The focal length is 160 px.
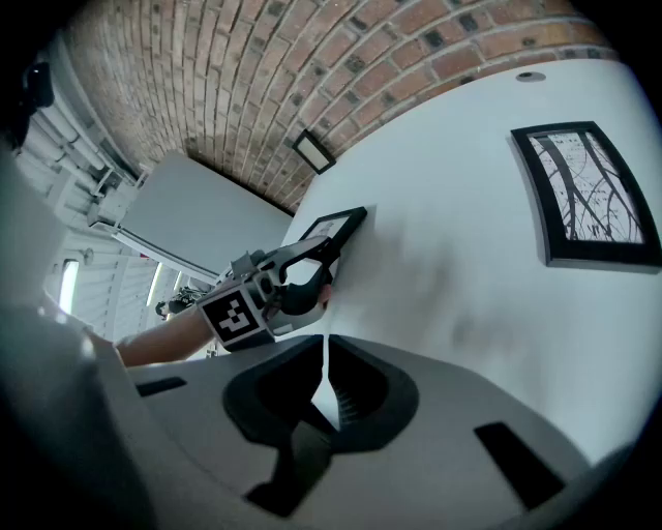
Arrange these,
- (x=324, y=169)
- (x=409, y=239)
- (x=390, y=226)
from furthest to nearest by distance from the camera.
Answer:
1. (x=324, y=169)
2. (x=390, y=226)
3. (x=409, y=239)

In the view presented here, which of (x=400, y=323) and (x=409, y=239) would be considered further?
(x=409, y=239)

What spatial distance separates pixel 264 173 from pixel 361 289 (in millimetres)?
808

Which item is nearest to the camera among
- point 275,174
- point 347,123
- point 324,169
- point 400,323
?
point 400,323

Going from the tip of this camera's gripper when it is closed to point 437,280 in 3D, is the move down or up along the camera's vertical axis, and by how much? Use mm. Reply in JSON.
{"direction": "up", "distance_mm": 36}

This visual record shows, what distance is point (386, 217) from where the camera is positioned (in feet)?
0.681

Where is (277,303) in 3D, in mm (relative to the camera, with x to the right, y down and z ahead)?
(-54, 45, 159)

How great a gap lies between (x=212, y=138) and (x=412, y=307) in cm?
96.6

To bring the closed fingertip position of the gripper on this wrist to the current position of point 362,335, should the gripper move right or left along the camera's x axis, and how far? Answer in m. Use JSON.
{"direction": "right", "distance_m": 0.045}

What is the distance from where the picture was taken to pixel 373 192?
0.835 ft

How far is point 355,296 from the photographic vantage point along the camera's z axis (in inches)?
7.68

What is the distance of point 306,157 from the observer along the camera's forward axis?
525mm

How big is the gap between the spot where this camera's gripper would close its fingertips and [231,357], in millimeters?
60

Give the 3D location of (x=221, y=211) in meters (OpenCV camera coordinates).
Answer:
(-0.568, -0.264, 0.722)

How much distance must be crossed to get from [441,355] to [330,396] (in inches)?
5.38

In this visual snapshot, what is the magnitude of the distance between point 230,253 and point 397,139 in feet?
2.788

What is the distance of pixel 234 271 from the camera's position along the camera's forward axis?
175 millimetres

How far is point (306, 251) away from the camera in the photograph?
0.213m

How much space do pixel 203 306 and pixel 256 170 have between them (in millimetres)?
822

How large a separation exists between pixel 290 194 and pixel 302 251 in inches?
29.56

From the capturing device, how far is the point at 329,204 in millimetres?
382

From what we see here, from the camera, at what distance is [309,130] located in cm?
42.9

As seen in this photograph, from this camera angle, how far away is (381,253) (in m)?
0.191

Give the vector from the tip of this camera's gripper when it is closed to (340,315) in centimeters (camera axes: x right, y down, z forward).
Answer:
(2.3, 1.9, 9.5)

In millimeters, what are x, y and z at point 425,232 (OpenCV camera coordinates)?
(105, -31, 151)

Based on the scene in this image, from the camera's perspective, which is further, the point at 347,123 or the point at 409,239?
the point at 347,123

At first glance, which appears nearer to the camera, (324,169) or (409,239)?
(409,239)
